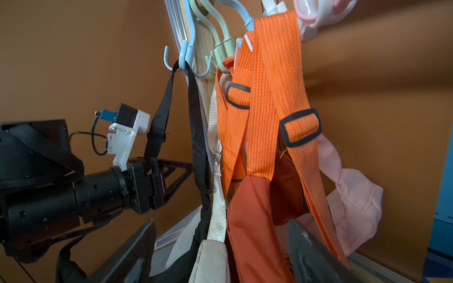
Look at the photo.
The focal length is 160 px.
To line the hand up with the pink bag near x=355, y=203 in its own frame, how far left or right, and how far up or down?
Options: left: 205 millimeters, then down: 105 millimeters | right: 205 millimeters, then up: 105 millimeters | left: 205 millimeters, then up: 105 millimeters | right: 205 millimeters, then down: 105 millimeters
right: 205 millimeters, then down: 105 millimeters
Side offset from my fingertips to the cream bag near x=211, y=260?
Left: 19 millimeters.
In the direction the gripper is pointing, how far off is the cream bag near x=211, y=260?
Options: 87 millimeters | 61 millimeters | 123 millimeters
87 millimeters
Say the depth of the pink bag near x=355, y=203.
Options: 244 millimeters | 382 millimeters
244 millimeters
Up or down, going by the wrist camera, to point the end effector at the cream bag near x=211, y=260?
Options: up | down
down
